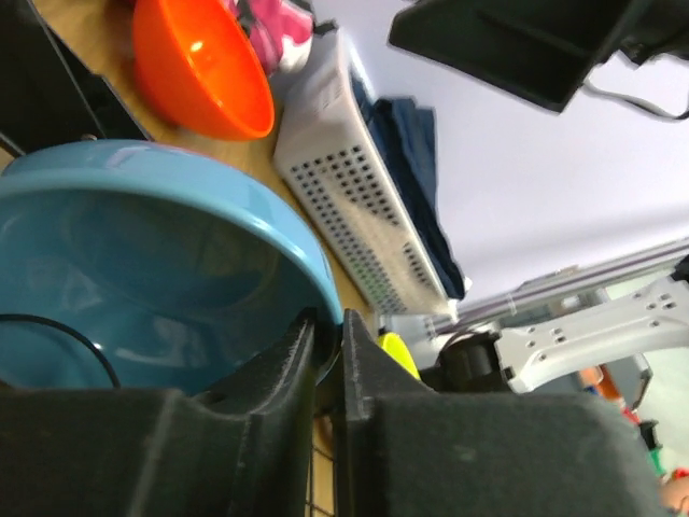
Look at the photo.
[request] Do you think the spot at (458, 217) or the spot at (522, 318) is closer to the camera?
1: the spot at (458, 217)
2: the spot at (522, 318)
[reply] 1
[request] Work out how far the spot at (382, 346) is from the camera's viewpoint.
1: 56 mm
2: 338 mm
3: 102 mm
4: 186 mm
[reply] 2
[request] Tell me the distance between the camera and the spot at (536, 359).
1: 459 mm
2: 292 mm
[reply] 1
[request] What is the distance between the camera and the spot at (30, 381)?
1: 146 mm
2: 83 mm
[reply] 1
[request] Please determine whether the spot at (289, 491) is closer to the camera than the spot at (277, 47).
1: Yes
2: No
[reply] 1
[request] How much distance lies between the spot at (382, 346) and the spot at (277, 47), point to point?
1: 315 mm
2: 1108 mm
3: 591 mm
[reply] 1
